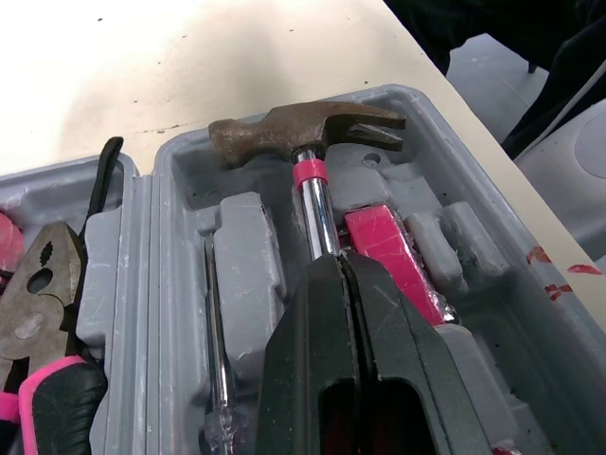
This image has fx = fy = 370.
Prompt: Between the pliers at (32,304) and the surface at (204,80), how much farther out is the latter in millimeters?
Response: About 100 millimeters further away.

Prompt: Between the hammer at (304,142) and the tabletop at (190,46), how much farther out is the latter in millimeters?
Response: About 113 millimeters further away.

Prompt: Between the surface at (471,326) and the surface at (593,238), how much farther out is the latter in millimeters?
Response: About 143 millimeters further away.

Prompt: Between the surface at (541,303) and the tool case at (241,256), how much farther out is the latter in millimeters?
Response: About 24 millimeters further away.

Prompt: What's the camera depth reading for the surface at (447,333) in millimeters?
Response: Roughly 100 millimeters from the viewpoint.

